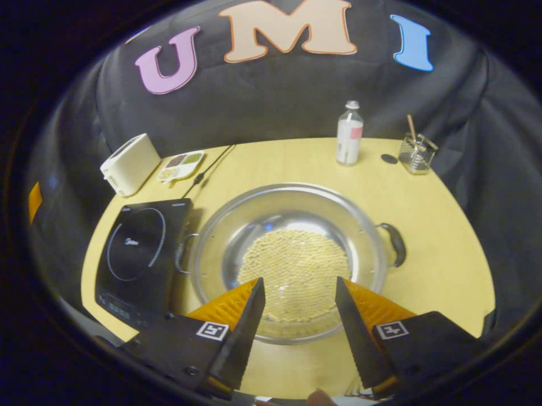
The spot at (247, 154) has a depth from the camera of 0.57 m.
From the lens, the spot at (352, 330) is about 0.07 m away.
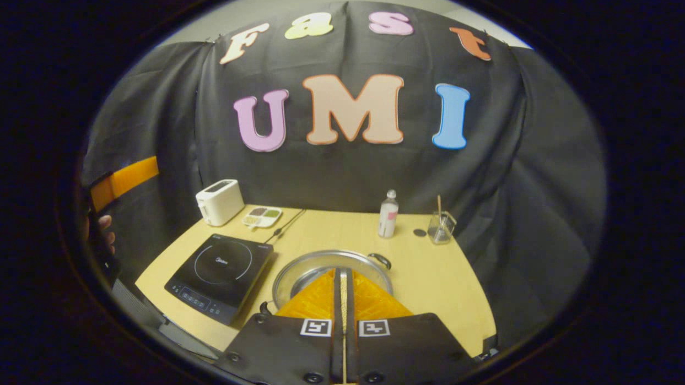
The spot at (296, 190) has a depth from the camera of 0.78 m.
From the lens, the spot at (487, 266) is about 0.66 m away.
